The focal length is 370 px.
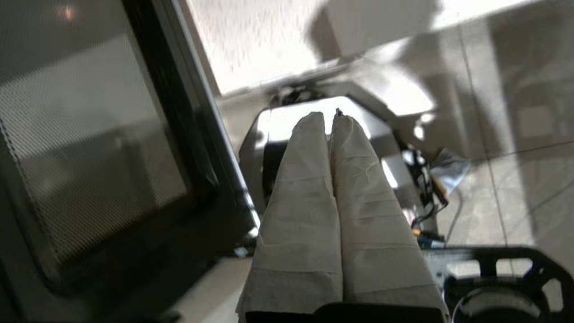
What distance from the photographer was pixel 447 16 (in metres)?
0.32

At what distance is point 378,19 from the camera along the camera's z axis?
1.099 feet

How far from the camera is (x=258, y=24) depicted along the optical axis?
0.37m

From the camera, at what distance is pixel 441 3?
12.45 inches

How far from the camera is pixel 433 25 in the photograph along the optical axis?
32.4 cm

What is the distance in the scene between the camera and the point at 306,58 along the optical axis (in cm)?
36.3

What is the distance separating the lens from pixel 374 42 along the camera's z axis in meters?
0.34

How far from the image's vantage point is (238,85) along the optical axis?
0.39 meters

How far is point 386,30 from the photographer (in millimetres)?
336
